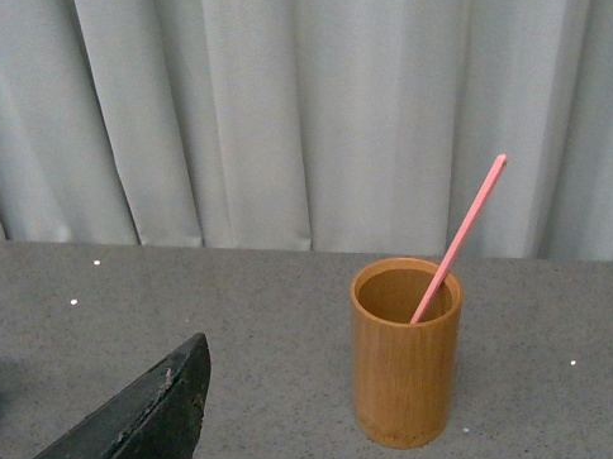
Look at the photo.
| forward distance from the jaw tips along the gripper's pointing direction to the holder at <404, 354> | 7 in |
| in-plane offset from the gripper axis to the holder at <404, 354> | 1 in to the right / 7 in down |
